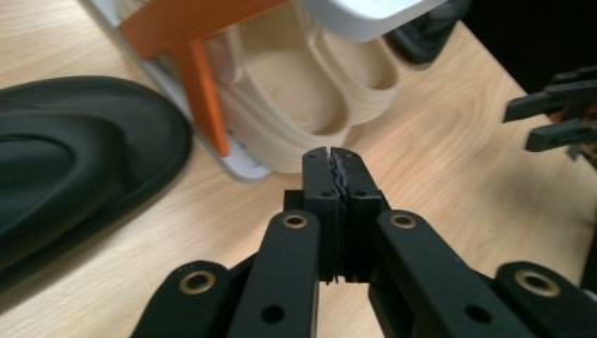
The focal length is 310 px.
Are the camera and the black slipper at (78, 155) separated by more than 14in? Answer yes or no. No.
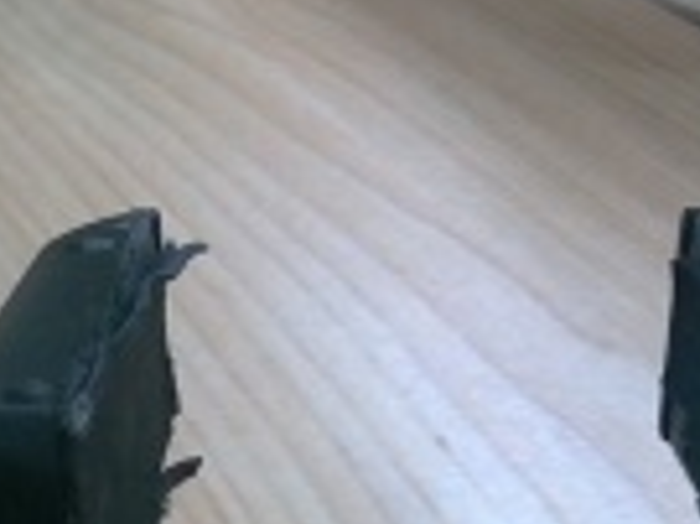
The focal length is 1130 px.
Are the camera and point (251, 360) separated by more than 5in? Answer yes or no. Yes.
